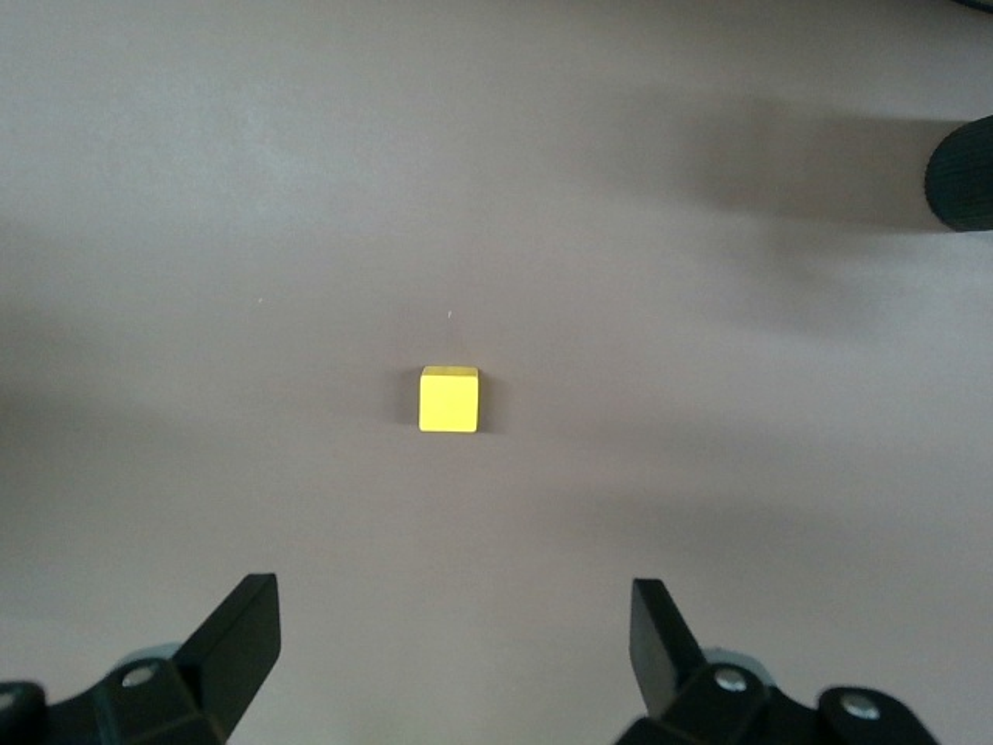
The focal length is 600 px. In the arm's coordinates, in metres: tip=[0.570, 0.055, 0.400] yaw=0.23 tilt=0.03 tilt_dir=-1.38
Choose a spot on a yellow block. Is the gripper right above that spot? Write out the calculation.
Yellow block: at (450, 388)
Where the gripper would land: (485, 375)
Error right in the picture ≈ -0.029 m
Error up in the picture ≈ -0.004 m
Picture right, in the arm's axes = (cos(yaw), sin(yaw)) = (cos(0.23), sin(0.23)) = (0.974, 0.228)
Picture up, in the arm's axes = (-sin(yaw), cos(yaw)) = (-0.228, 0.974)
Move = error right × picture right + error up × picture up = -0.029 × (0.974, 0.228) + (-0.004) × (-0.228, 0.974) = (-0.027, -0.011) m
New position = tip + move = (0.570, 0.055) + (-0.027, -0.011) = (0.543, 0.044) m
Length of the move = √((-0.027)² + (-0.011)²) = 0.029 m
Lined up (within 0.02 m)? 0.029 ≥ 0.02, so no
